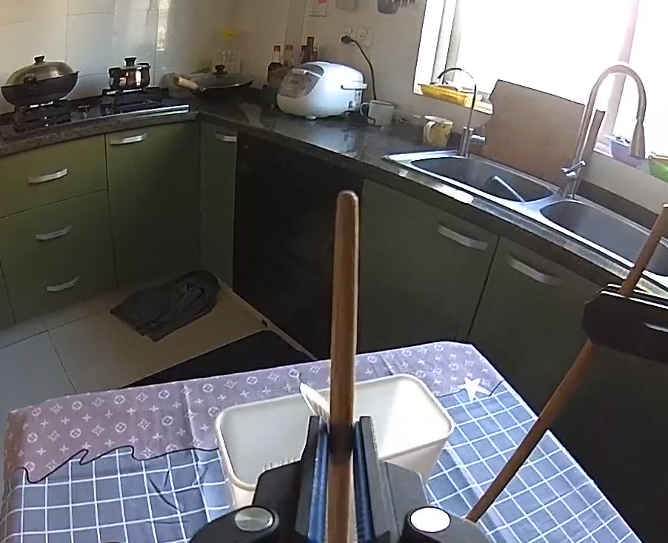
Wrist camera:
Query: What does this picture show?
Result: It shows a black gripper holding a wooden stick above a white bin on a cloth-covered table in a kitchen.
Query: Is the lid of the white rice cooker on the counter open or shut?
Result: The rice cooker's lid is shut.
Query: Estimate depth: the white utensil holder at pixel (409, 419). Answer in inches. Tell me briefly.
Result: The distance from the camera to the white utensil holder at pixel (409, 419) is 12in.
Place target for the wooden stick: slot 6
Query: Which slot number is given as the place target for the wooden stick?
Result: The place target is slot 6.
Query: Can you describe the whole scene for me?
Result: This is a kitchen with green cabinets, a dark countertop, a stove with pots, a white rice cooker and a double sink by a bright window. In the foreground, a black gripper holds a wooden stick over a white bin on a table with a patterned cloth. Another gripper with a wooden stick is visible at the right.
